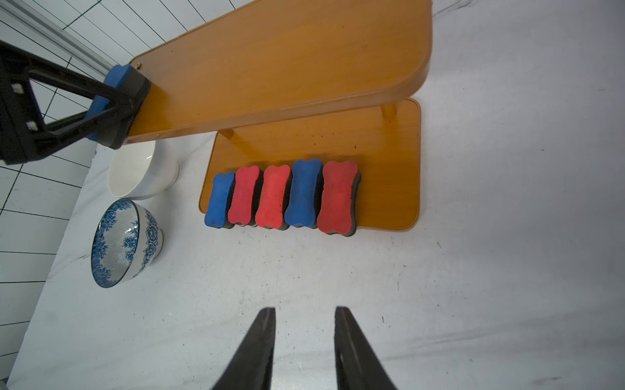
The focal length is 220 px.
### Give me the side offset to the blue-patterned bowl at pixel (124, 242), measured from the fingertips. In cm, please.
Left 30.4 centimeters

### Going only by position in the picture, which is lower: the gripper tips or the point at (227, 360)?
The point at (227, 360)

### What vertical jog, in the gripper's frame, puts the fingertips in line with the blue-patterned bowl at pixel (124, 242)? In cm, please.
Down 14.3 centimeters

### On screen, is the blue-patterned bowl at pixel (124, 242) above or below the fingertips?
Above

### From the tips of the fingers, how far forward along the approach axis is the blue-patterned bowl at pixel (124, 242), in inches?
About 9.1 inches

